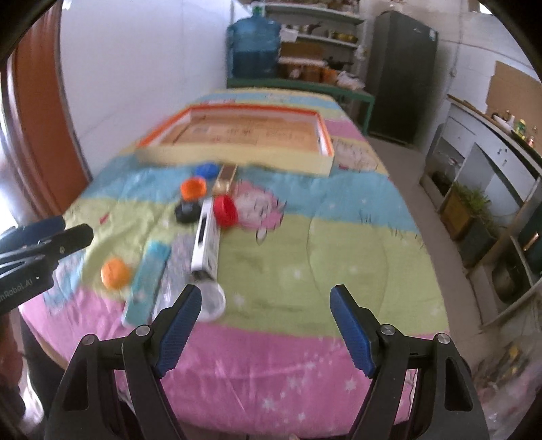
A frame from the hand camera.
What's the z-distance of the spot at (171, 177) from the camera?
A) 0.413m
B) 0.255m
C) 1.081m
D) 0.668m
B
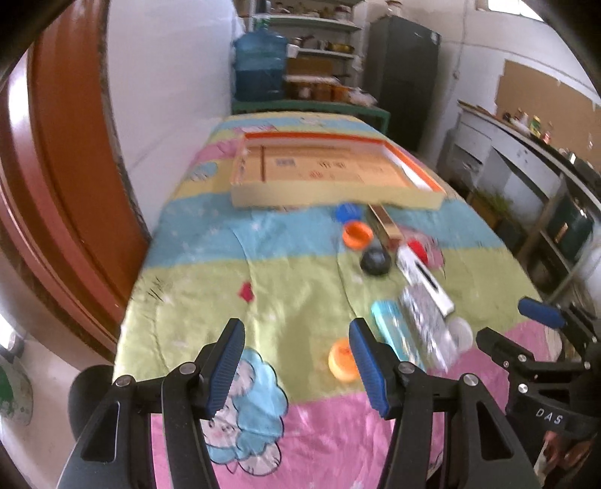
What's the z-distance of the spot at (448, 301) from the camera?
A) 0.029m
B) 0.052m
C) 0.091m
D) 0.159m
D
